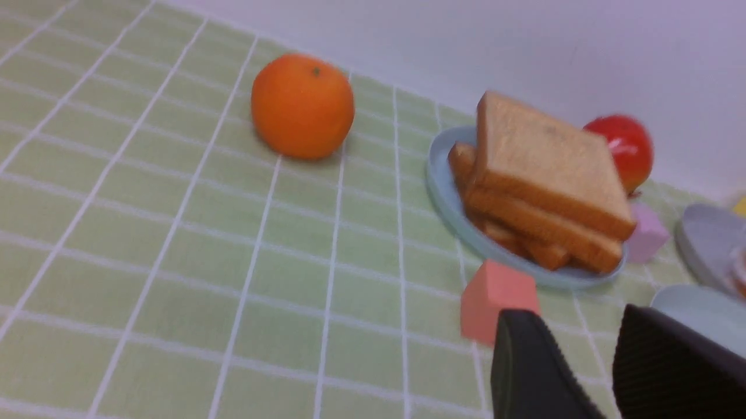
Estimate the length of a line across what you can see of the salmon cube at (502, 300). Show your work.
Physical size ≈ 4.9 cm
Opposite edges: (484, 345), (515, 270)
Apparent size = √((515 − 484)² + (345 − 270)²) = 81 px
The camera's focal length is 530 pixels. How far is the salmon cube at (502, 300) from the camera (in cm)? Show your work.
Depth = focal length × physical size ÷ apparent size = 530 × 4.9 ÷ 81 = 32.1 cm
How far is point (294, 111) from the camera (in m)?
0.35
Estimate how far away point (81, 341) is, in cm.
22.8
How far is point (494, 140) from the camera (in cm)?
38.5
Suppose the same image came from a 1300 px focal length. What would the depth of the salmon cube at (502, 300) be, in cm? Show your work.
Depth = focal length × physical size ÷ apparent size = 1300 × 4.9 ÷ 81 = 78.6 cm
